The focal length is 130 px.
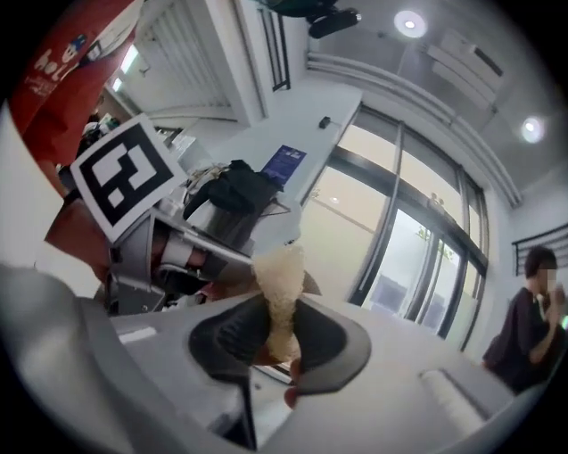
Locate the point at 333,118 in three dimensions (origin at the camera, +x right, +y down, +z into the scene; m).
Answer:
(0.641, -1.426, 1.409)

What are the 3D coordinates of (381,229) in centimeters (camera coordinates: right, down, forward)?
(105.7, 3.0, 127.2)

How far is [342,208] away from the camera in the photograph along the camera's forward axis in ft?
4.761

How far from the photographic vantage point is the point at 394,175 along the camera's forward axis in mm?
1365

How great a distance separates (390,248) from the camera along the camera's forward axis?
4.082ft

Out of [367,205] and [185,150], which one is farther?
[367,205]

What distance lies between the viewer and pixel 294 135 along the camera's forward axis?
135.6 cm

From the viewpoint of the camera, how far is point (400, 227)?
129.2 centimetres

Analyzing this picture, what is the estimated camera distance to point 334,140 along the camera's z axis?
1.416 m

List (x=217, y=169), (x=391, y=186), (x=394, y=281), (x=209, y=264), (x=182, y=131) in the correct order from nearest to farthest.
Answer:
(x=209, y=264), (x=217, y=169), (x=394, y=281), (x=391, y=186), (x=182, y=131)

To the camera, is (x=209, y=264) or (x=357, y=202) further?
(x=357, y=202)

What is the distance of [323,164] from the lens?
145.9 centimetres

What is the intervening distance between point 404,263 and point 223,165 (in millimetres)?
2085

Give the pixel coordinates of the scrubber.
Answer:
[279, 284]

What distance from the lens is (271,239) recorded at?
79.5 centimetres

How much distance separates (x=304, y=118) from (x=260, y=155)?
83.7cm

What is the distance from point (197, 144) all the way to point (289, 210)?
125.0 centimetres

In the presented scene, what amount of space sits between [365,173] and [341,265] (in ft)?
3.762
